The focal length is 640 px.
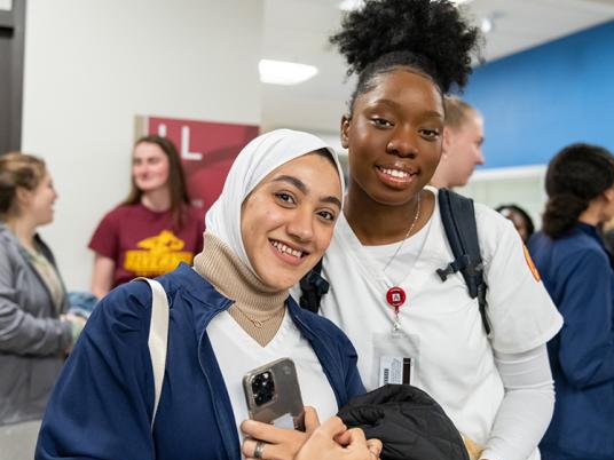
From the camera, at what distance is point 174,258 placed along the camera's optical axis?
3.27 metres

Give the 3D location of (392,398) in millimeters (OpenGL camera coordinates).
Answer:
(157, -310, -1179)

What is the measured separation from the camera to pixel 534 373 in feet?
4.84

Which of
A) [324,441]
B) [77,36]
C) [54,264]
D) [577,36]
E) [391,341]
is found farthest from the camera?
[577,36]

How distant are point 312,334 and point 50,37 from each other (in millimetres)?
2863

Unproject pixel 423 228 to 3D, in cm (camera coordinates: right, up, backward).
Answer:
(27, 0, -150)

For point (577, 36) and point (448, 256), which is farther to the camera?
point (577, 36)

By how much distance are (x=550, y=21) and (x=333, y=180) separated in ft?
16.9

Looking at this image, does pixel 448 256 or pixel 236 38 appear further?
pixel 236 38

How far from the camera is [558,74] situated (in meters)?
6.06

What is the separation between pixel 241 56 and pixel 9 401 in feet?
7.49

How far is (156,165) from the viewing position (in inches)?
131

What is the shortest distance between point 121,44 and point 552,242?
252cm

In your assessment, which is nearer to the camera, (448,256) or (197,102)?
(448,256)

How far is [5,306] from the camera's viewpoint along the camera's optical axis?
245 centimetres

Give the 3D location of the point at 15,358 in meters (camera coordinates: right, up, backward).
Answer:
(-1.15, -0.51, -2.55)

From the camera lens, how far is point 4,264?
8.26 feet

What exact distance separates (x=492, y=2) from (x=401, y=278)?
4.32m

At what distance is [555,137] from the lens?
6.06 metres

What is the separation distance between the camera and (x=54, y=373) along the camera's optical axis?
104 inches

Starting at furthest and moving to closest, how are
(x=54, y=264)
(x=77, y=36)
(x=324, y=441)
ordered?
(x=77, y=36) > (x=54, y=264) > (x=324, y=441)

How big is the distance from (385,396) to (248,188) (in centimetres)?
45

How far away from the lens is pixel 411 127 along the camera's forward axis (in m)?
1.40
